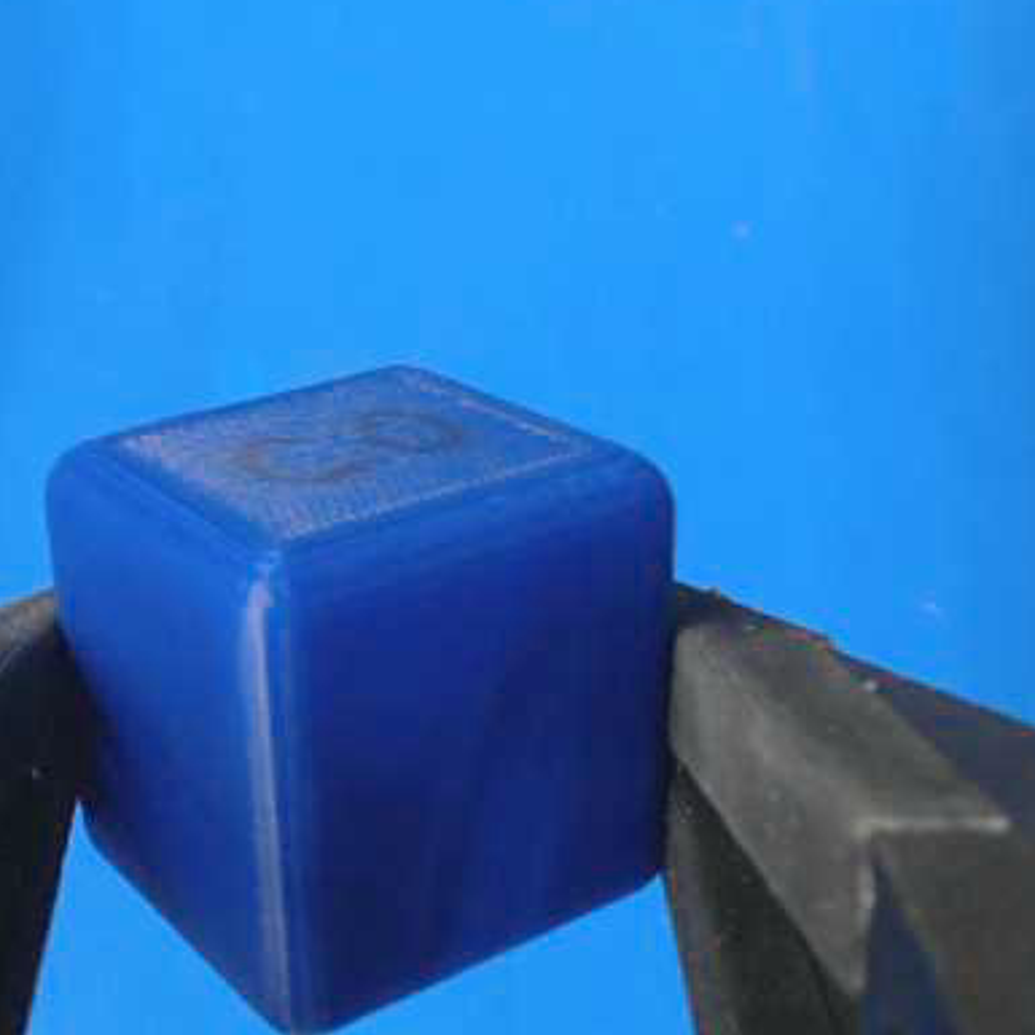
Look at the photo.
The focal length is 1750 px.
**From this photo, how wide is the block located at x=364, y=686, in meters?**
~0.045 meters

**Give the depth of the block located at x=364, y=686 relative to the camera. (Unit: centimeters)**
~11.6 centimeters

